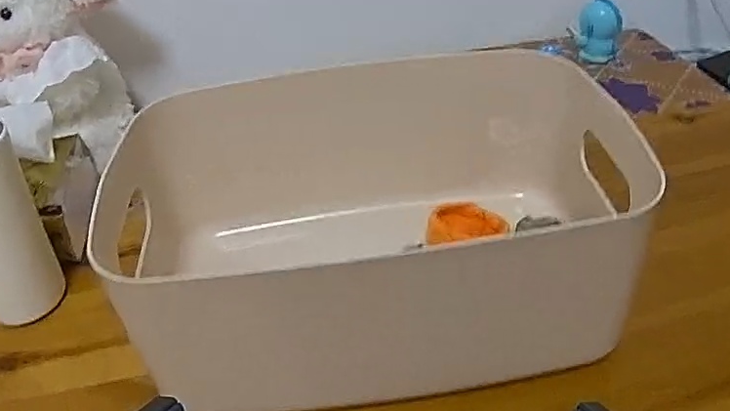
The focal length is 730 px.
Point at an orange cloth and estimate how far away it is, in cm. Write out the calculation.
Location: (457, 218)
Edge pixels: (426, 226), (498, 215)
Apparent size = √((498 - 426)² + (226 - 215)²) = 73 px
Actual size ≈ 5.0 cm
Distance from the camera = focal length × actual size / apparent size = 730 × 5.0 / 73 = 50.0 cm
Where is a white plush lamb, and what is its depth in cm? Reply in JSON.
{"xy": [34, 63], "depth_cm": 54.4}
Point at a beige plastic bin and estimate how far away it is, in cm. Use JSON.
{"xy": [278, 292], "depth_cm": 32.6}
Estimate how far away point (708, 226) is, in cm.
50.5
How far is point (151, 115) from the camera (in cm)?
45.7
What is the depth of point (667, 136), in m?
0.610
